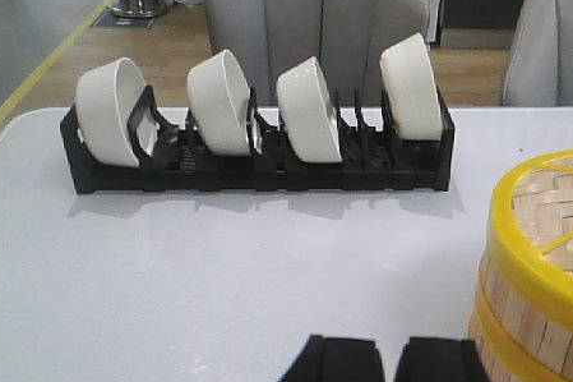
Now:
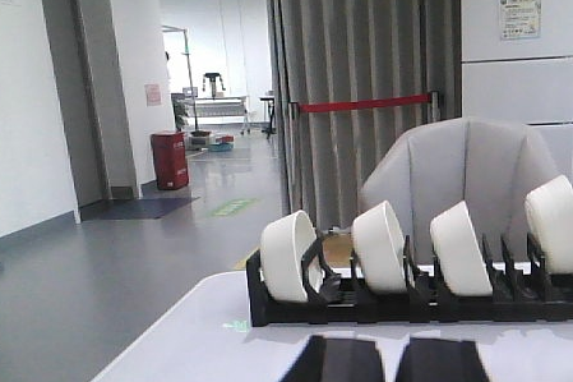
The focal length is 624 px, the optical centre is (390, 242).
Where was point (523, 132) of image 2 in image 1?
out of view
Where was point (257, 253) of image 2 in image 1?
[72, 111]
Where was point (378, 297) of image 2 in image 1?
[219, 161]
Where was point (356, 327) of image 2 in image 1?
[197, 196]
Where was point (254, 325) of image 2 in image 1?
[79, 191]
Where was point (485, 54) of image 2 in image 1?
out of view
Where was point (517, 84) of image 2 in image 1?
out of view
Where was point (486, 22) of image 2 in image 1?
out of view
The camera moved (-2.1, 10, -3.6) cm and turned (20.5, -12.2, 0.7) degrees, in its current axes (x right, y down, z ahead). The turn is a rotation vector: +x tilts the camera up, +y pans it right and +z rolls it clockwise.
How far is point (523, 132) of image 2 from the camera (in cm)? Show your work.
In image 1: out of view, so can't triangulate
Depth ≈ 153.5 cm
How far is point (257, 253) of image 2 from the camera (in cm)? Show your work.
In image 1: (72, 111)
Lens distortion: small
Without the rotation = (72, 111) rotated by (-20.5, 12.2, -0.7) degrees = (228, 342)
Disparity in y = 342 − 253 = 89 px
Pixels from centre = 342 − 242 = 100 px
Depth = (focal length × move down − pixels from centre × move ahead) ÷ disparity = (624 × 10 − 100 × (-3.6)) ÷ 89 = (6240 − (-360)) ÷ 89 = 6600 ÷ 89 = 74.2 cm
